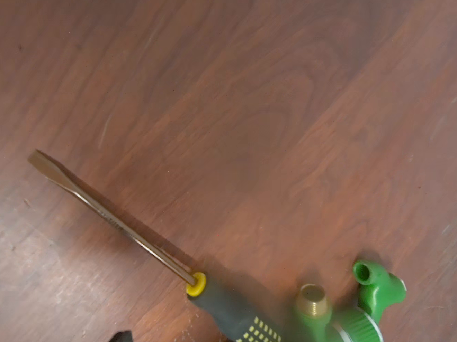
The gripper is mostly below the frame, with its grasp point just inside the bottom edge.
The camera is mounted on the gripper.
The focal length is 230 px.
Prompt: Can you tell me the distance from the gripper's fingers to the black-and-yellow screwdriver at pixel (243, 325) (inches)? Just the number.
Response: 2.6

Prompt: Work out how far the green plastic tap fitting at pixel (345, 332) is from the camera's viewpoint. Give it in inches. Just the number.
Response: 7.9

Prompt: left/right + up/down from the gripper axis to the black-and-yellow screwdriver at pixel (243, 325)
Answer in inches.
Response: 0.9 right; 1.9 down

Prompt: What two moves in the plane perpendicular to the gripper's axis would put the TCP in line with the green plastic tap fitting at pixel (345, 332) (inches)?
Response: 4.6 right; 3.8 down

